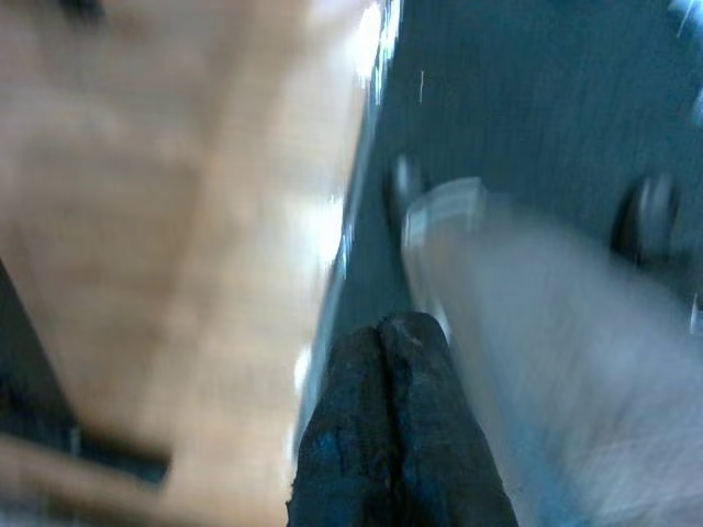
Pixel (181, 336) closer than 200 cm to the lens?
yes

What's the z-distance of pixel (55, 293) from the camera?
80.9 cm

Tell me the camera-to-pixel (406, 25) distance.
62.2 cm

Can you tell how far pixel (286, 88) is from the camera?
69.1 cm

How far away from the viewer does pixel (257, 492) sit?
76.7 cm

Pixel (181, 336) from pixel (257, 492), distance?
30.1 cm

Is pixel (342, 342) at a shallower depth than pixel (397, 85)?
yes

